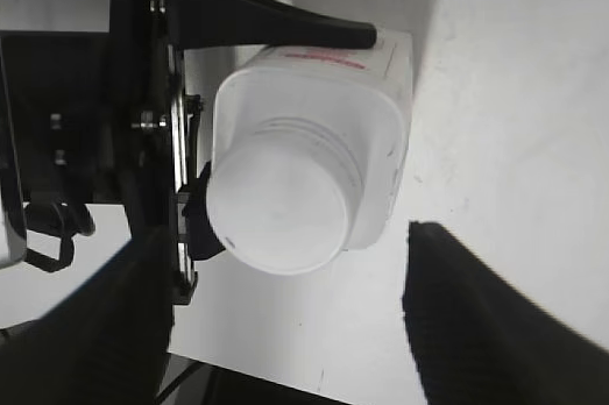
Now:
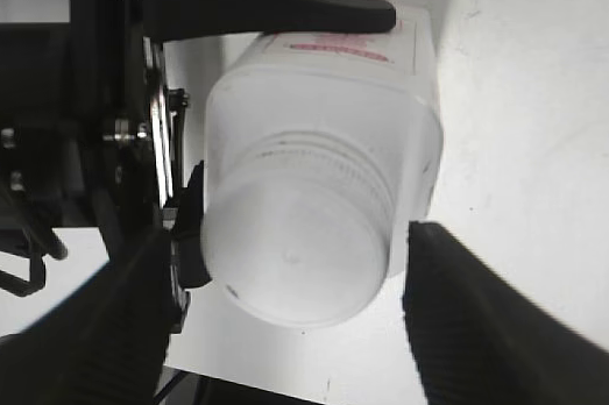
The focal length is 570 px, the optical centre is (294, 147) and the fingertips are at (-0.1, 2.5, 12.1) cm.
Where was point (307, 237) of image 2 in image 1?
[289, 197]
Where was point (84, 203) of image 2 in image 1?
[113, 179]
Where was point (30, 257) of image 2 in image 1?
[62, 237]
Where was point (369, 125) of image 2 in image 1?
[344, 115]
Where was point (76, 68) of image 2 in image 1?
[112, 67]
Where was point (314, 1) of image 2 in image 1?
[308, 21]
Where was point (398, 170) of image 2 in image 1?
[366, 152]
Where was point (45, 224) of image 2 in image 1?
[79, 199]
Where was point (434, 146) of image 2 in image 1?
[399, 135]
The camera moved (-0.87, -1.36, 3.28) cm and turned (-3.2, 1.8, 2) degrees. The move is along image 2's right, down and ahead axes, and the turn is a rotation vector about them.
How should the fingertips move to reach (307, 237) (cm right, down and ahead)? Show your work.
In image 1: (289, 197)
Lens distortion: small
Corrected for the turn = (289, 197) rotated by (3.2, -1.8, -2) degrees = (272, 166)
Shift in y = 166 - 237 = -71 px
Pixels from centre = 166 - 147 = 19 px
Depth = (focal length * move down - pixels from centre * move ahead) / shift = (570 * (-1.36) - 19 * 3.28) / (-71) = (-775.2 - 62.32) / (-71) = -837.52 / (-71) = 11.8 cm
Right of the camera = (x - centre x) * depth / focal length = (307 - 294) * 11.8 / 570 = 0.3 cm
Down from the camera = (y - centre y) * depth / focal length = (237 - 147) * 11.8 / 570 = 1.9 cm
Offset = (right, down, depth) - fingertips = (0.3, 1.9, 11.8) - (-0.1, 2.5, 12.1) = (0.4, -0.6, -0.3) cm
Between the fingers? yes
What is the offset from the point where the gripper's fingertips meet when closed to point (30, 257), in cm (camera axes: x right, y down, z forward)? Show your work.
In image 1: (62, 237)
Lens distortion: small
Corrected for the turn = (62, 237) rotated by (3.2, -1.8, -2) degrees = (45, 214)
Shift in y = 214 - 257 = -43 px
Pixels from centre = 214 - 147 = 67 px
Depth = (focal length * move down - pixels from centre * move ahead) / shift = (570 * (-1.36) - 67 * 3.28) / (-43) = (-775.2 - 219.76) / (-43) = -994.96 / (-43) = 23.1 cm
Right of the camera = (x - centre x) * depth / focal length = (30 - 294) * 23.1 / 570 = -10.7 cm
Down from the camera = (y - centre y) * depth / focal length = (257 - 147) * 23.1 / 570 = 4.5 cm
Offset = (right, down, depth) - fingertips = (-10.7, 4.5, 23.1) - (-0.1, 2.5, 12.1) = (-10.6, 2.0, 11.0) cm
Between the fingers? no
